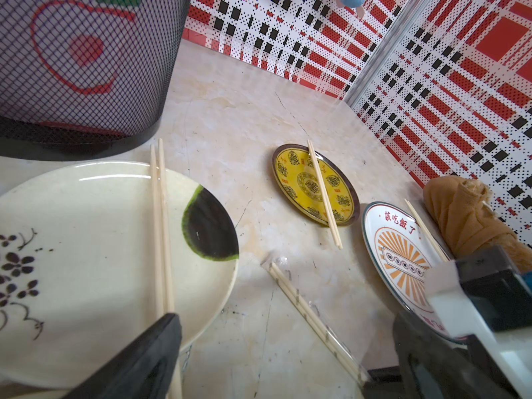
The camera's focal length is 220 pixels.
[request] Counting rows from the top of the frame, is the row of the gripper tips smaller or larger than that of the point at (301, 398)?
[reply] The row number is smaller for the gripper tips.
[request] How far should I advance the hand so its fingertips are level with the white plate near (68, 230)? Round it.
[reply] 6 centimeters.
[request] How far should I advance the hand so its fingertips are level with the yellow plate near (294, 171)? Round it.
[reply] 26 centimeters.
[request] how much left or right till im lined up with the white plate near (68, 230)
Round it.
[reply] Left 15 centimeters.
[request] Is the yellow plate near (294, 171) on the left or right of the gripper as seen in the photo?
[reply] Right.
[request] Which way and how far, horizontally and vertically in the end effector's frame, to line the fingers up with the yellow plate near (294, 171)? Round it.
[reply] Right 1 centimeter; down 3 centimeters.
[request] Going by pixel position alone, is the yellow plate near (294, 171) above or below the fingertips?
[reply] The yellow plate near (294, 171) appears above the fingertips in the picture.
